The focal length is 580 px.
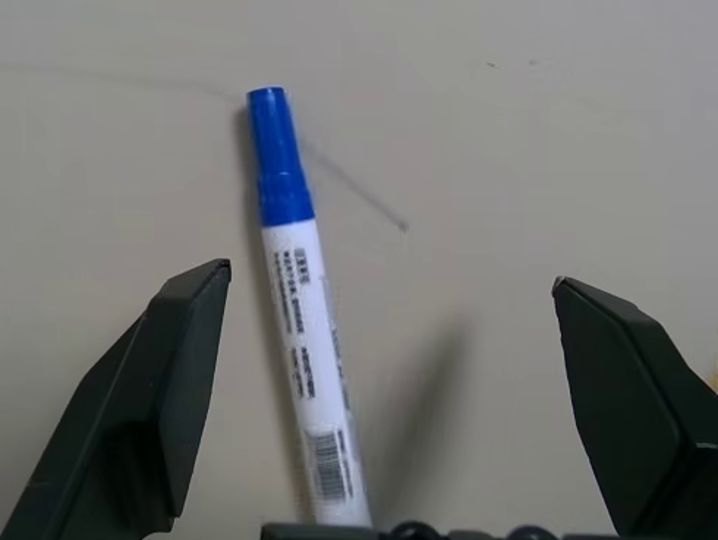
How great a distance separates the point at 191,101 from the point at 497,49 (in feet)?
0.298

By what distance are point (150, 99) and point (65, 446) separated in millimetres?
117

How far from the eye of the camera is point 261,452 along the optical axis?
0.182 meters

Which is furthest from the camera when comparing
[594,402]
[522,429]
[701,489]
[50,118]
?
[522,429]

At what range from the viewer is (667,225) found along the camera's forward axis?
0.184m

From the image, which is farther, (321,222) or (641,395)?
(321,222)

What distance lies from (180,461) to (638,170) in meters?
0.159

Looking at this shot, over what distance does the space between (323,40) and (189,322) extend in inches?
4.09

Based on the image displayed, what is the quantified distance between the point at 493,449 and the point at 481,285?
0.055 meters

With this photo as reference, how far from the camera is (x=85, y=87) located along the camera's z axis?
0.158m

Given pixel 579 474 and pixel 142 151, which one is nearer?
pixel 142 151

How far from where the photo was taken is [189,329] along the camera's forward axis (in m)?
0.092

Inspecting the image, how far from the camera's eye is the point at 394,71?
0.549 ft

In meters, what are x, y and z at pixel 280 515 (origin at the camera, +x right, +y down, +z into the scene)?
(-0.026, 0.079, 0.186)

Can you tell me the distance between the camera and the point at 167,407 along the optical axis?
8.0cm

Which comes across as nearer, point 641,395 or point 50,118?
point 641,395

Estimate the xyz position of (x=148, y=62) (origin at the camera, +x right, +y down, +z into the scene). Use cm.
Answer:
(-5.9, -5.9, 15.9)

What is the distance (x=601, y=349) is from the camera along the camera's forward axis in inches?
4.12

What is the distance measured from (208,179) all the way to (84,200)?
0.119ft

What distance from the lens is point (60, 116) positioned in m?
0.159

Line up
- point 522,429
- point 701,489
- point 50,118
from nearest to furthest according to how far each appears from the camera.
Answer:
point 701,489, point 50,118, point 522,429

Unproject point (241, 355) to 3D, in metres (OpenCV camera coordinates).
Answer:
(-0.036, 0.026, 0.176)

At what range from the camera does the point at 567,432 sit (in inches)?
7.61
